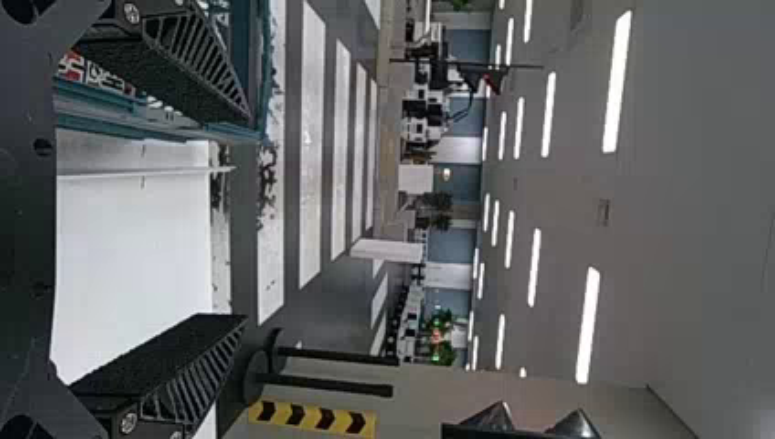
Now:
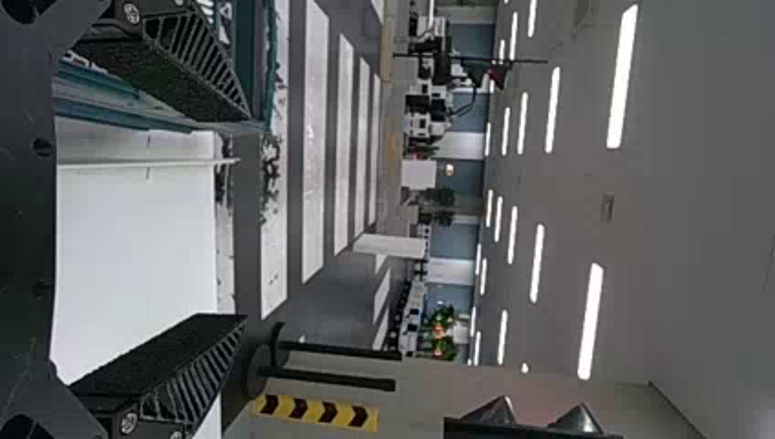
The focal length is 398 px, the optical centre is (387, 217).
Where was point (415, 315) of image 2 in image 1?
[413, 320]
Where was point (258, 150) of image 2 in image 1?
[255, 157]
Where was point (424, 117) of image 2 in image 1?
[421, 122]
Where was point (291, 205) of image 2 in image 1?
[288, 211]
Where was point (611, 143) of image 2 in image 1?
[607, 147]
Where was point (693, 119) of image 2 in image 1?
[687, 124]
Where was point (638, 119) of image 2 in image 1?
[633, 124]
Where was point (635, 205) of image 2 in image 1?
[631, 209]
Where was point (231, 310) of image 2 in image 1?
[229, 312]
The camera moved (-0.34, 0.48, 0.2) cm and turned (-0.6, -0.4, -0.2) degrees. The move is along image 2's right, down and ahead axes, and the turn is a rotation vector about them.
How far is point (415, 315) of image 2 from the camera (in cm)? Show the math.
In image 1: (413, 320)
Lens distortion: small
Corrected for the turn = (413, 320) rotated by (0.6, 0.4, 0.2) degrees = (415, 316)
Parallax in y = 316 − 315 = 1 px, too small to triangulate
Depth by eye ≈ 1025.6 cm
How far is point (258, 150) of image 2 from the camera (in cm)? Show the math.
In image 1: (255, 157)
Lens distortion: small
Corrected for the turn = (255, 157) rotated by (0.6, 0.4, 0.2) degrees = (258, 152)
Parallax in y = 152 − 150 = 2 px, too small to triangulate
Depth by eye ≈ 235.6 cm
